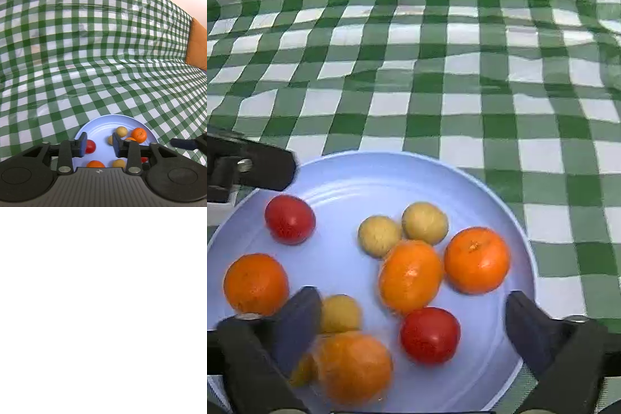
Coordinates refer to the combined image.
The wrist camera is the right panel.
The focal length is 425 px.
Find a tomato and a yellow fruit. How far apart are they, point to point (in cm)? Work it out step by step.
Tomato: at (429, 334), depth: about 20.5 cm
Yellow fruit: at (340, 312), depth: about 22.3 cm
Gap across the image: about 4.8 cm
Depth gap = 22.3 - 20.5 = 1.8 cm
Straight-line distance = sqrt(gap across the image^2 + depth gap^2) = sqrt(4.8^2 + 1.8^2) = 5.1 cm
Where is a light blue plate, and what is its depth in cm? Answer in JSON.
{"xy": [496, 214], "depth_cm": 25.6}
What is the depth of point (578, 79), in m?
0.376
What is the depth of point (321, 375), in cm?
18.8
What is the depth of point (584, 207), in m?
0.287
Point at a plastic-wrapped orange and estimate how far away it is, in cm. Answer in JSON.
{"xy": [355, 366], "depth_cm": 18.5}
